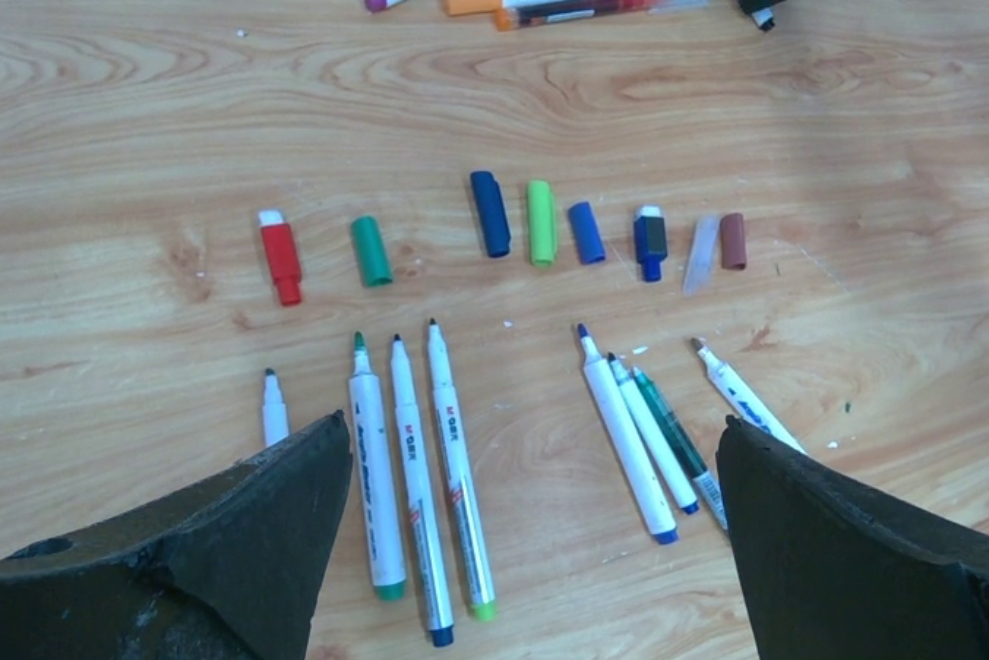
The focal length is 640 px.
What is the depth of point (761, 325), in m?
0.352
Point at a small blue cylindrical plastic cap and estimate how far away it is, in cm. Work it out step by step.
Location: (591, 255)
Opposite edges: (578, 204), (594, 262)
Size in the image = √((594 − 578)² + (262 − 204)²) = 60 px
Actual size ≈ 3.1 cm
Distance = focal length × actual size ÷ size in the image = 640 × 3.1 ÷ 60 = 33.1 cm
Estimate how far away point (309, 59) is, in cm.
30.1
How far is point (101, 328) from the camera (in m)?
0.249
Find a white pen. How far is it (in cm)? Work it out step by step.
Location: (635, 461)
Opposite edges: (579, 326), (669, 543)
Size in the image = √((669 − 579)² + (543 − 326)²) = 235 px
Actual size ≈ 11.2 cm
Distance = focal length × actual size ÷ size in the image = 640 × 11.2 ÷ 235 = 30.5 cm
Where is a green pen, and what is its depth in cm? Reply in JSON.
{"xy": [686, 452], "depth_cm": 31.1}
